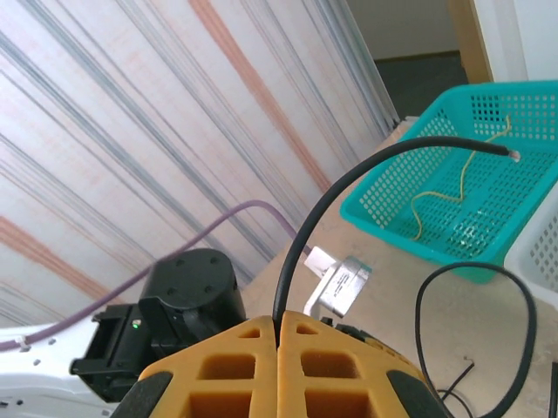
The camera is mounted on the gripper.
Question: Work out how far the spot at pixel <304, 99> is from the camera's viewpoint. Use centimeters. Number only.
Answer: 78.9

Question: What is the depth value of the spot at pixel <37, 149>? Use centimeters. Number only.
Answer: 57.1

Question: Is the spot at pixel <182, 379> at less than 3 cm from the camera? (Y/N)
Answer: N

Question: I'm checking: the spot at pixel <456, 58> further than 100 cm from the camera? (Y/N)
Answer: Y

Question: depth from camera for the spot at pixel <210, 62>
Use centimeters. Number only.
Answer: 66.9

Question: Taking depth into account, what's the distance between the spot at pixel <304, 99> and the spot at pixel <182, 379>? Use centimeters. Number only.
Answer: 78.2

